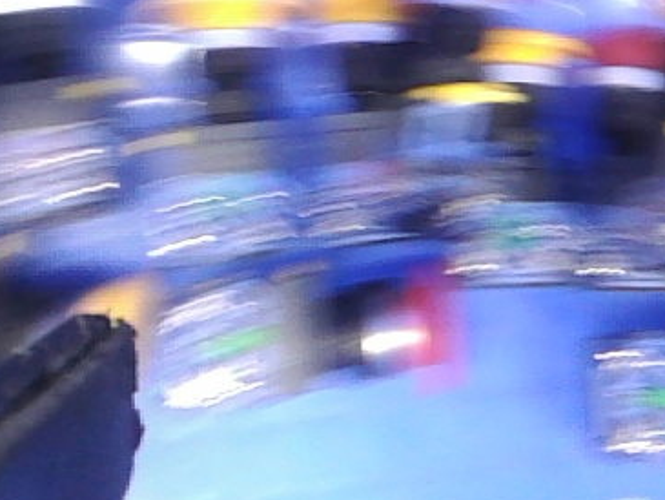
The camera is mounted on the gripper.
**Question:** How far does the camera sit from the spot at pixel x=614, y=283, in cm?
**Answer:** 23.7 cm

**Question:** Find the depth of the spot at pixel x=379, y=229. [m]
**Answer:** 0.239 m

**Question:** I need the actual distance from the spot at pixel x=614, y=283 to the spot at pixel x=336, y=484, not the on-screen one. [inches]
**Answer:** 3.9 in

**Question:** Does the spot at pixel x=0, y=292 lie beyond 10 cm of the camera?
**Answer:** yes

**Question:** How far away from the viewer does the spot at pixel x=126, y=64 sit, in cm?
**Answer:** 25.0 cm

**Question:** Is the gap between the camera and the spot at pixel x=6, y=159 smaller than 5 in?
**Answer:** no

